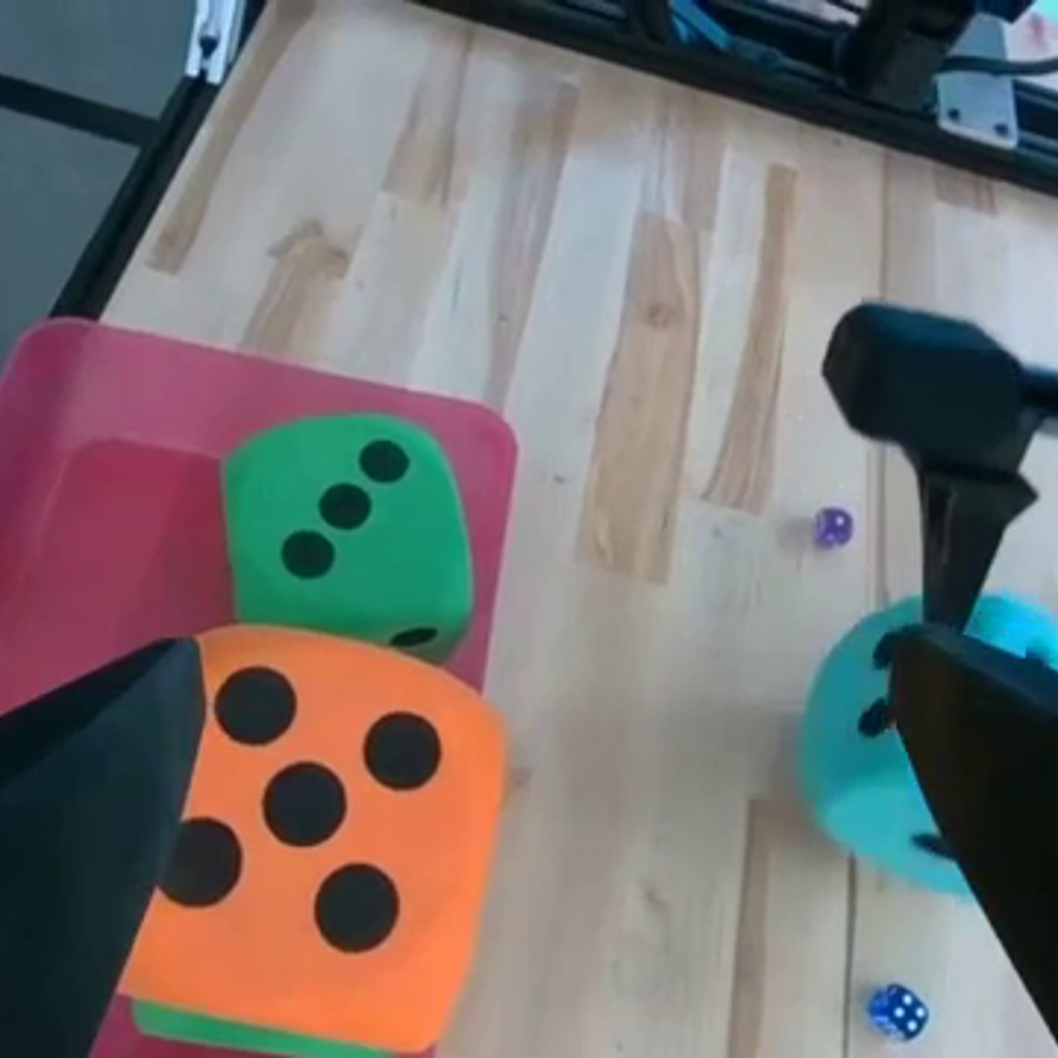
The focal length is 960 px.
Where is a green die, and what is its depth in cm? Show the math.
Pixel: (345, 515)
Opposite edges: (227, 537), (465, 537)
Size in the image = 465 - 227 = 238 px
Real size ≈ 7.7 cm
Distance = focal length * real size / size in the image = 960 * 7.7 / 238 = 31.1 cm
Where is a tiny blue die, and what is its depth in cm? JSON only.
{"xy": [900, 1012], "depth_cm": 34.7}
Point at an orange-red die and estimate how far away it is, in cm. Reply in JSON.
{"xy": [312, 915], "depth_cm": 18.9}
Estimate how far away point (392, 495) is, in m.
0.321
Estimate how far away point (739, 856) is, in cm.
37.0
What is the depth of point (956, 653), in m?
0.097
